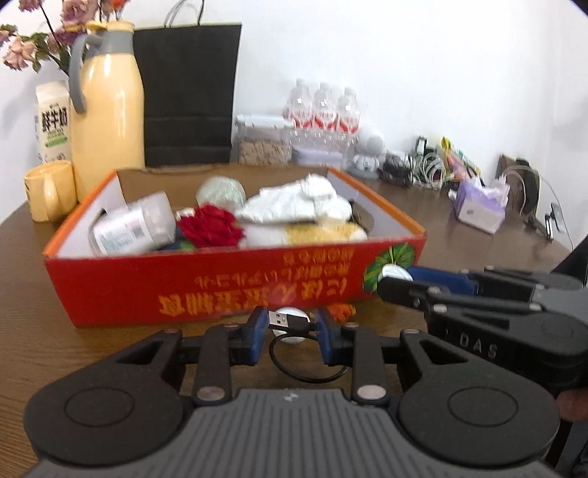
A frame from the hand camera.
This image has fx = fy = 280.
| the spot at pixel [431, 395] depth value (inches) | 2 |
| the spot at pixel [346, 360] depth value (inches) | 4 |
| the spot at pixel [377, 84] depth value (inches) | 25 |
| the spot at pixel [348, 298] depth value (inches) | 10 |
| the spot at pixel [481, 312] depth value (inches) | 4 |
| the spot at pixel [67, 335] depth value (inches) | 6 |
